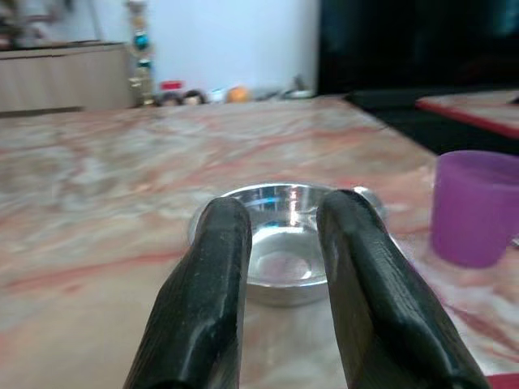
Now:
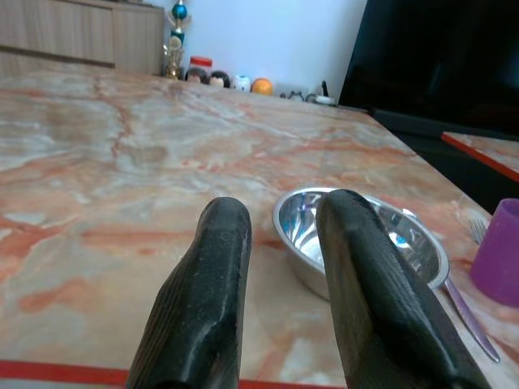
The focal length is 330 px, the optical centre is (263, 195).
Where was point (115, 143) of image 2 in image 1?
[64, 183]
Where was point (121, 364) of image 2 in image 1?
out of view
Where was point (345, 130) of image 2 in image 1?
[310, 120]
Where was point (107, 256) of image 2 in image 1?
[28, 303]
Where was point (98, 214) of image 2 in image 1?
[28, 260]
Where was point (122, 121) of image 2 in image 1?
[76, 160]
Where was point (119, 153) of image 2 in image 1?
[66, 193]
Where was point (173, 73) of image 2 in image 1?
[146, 102]
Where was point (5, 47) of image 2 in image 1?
out of view
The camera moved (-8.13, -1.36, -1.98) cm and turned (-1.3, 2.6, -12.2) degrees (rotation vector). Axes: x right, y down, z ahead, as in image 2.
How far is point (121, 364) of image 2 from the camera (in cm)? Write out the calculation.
In image 1: out of view, so can't triangulate
Estimated depth ~ 19.5 cm
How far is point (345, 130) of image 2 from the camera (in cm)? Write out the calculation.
In image 1: (310, 120)
Lens distortion: small
With the camera's turn undone = (310, 120) rotated by (1.3, -2.6, 12.2) degrees = (311, 123)
Parallax in x = 311 - 345 = -34 px
Pixels from centre = 311 - 263 = 48 px
Depth = (focal length * move right - pixels from centre * move ahead) / parallax = (330 * (-8.13) - 48 * (-1.98)) / (-34) = (-2682.9 - (-95.04)) / (-34) = -2587.86 / (-34) = 76.1 cm
